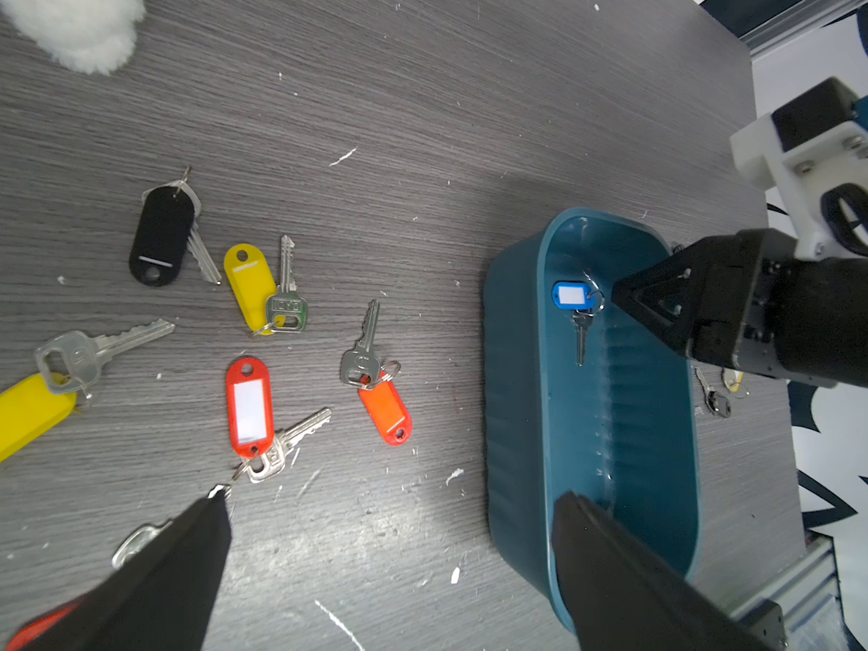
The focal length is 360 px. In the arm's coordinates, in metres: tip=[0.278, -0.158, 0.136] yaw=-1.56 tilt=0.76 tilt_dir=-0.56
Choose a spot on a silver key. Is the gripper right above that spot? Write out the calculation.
Silver key: pixel (362, 364)
Spot straight below the gripper: (281, 443)
Gap right in the image ≈ 0.047 m
Gap up in the image ≈ 0.040 m
Image right, in the arm's axes = (cos(yaw), sin(yaw)) = (cos(-1.56), sin(-1.56)) = (0.011, -1.000)
Image up, in the arm's axes = (-sin(yaw), cos(yaw)) = (1.000, 0.011)
Move = gap right * image right + gap up * image up = 0.047 * (0.011, -1.000) + 0.040 * (1.000, 0.011) = (0.041, -0.047) m
New position = tip + move = (0.278, -0.158) + (0.041, -0.047) = (0.319, -0.205) m
Length of the move = sqrt(0.041^2 + (-0.047)^2) = 0.062 m
Lined up (within 0.02 m)? 0.062 >= 0.02, so no
